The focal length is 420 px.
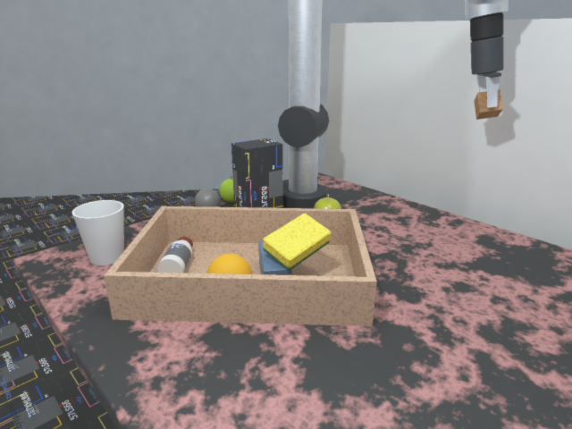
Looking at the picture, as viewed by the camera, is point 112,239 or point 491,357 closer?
point 491,357

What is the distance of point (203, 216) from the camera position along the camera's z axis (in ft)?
2.695

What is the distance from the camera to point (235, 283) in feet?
1.925

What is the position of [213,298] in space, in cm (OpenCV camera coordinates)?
(-10.4, 12.0, 59.8)

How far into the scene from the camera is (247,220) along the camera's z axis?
82.1 centimetres

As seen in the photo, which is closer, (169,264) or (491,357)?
(491,357)

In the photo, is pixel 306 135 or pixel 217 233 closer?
pixel 217 233

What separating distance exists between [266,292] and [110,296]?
22.5cm

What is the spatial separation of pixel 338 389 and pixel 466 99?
0.740 meters

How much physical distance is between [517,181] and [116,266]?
2.717 ft

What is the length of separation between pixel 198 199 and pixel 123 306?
385 mm

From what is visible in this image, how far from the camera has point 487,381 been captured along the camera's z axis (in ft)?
1.675

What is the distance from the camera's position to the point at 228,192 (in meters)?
1.017

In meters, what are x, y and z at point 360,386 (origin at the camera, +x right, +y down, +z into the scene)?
(0.089, 0.206, 0.502)

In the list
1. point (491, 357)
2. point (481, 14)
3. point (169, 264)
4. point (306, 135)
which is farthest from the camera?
point (306, 135)

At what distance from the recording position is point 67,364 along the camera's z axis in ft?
5.168

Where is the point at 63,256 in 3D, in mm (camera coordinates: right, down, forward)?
(-422, 79, 796)

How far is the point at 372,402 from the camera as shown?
48.0 cm

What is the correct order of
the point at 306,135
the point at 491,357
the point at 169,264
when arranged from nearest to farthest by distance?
the point at 491,357 → the point at 169,264 → the point at 306,135

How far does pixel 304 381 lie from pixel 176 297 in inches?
8.52

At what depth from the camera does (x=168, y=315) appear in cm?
61.3

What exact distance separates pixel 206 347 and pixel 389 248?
1.375ft

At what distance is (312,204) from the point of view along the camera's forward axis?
997 millimetres
